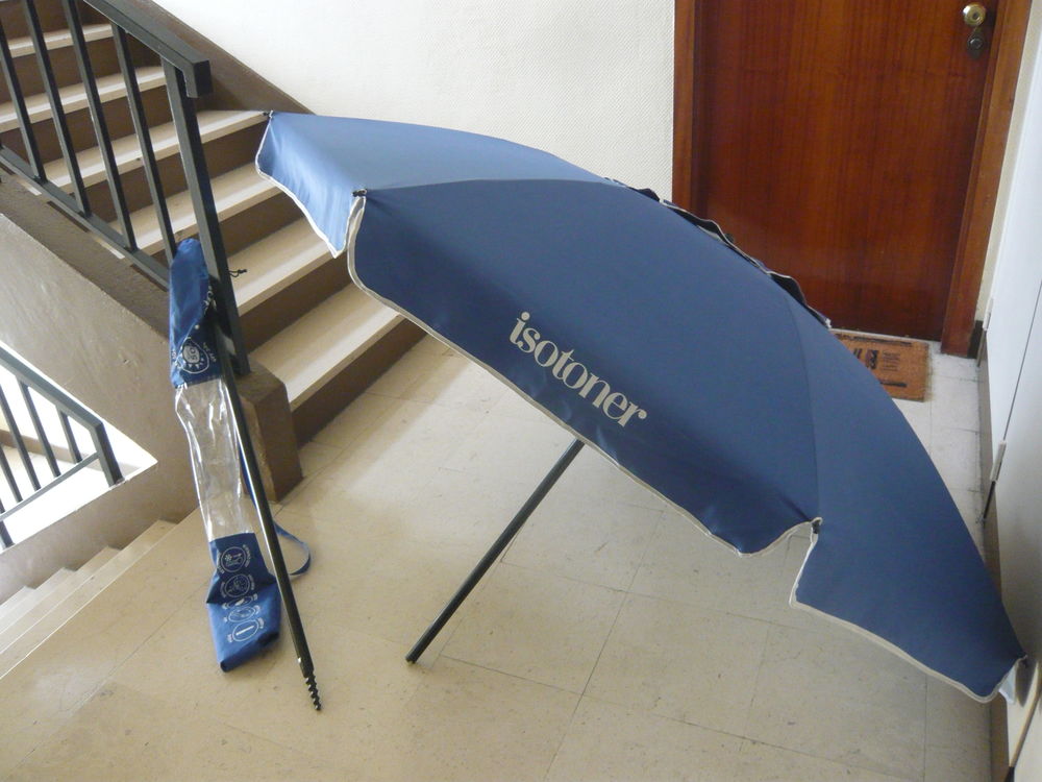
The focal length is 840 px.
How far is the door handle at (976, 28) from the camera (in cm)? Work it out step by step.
Endpoints: (975, 2), (975, 57)
Real span ≈ 15.1 cm
Span in pixels = 57 - 2 = 55 px
Depth = focal length · real span / span in pixels = 840 · 15.1 / 55 = 230.6 cm
